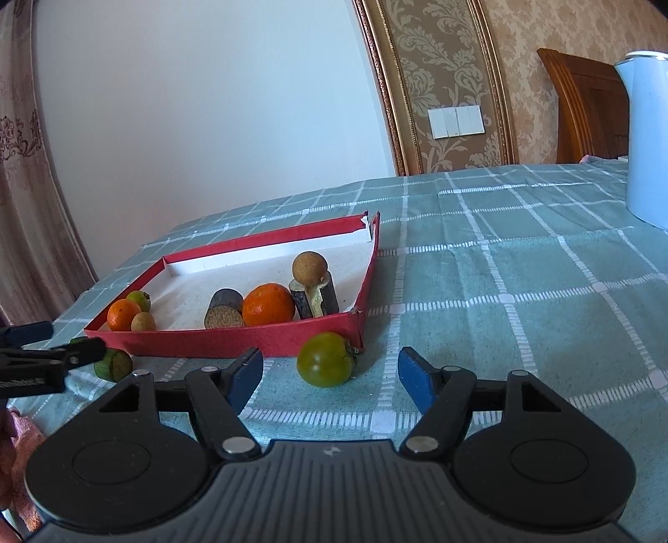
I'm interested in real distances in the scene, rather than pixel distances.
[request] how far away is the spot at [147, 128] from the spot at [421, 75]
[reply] 88.0 centimetres
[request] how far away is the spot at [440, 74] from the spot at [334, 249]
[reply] 72.5 centimetres
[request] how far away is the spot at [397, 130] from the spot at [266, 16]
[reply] 55.6 centimetres
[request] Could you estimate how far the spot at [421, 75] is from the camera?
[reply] 72.0 centimetres
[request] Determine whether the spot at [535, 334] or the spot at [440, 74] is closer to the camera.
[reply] The spot at [535, 334]
